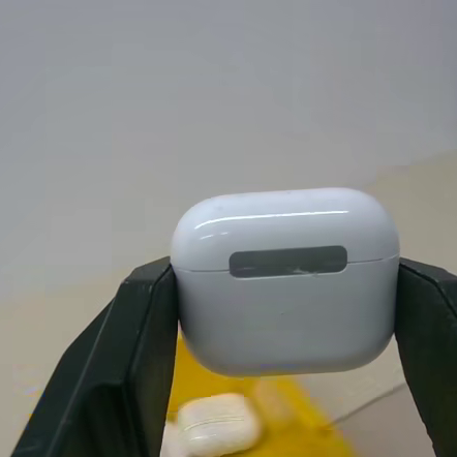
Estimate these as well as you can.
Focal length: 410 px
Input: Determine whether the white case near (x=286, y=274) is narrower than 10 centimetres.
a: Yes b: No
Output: a
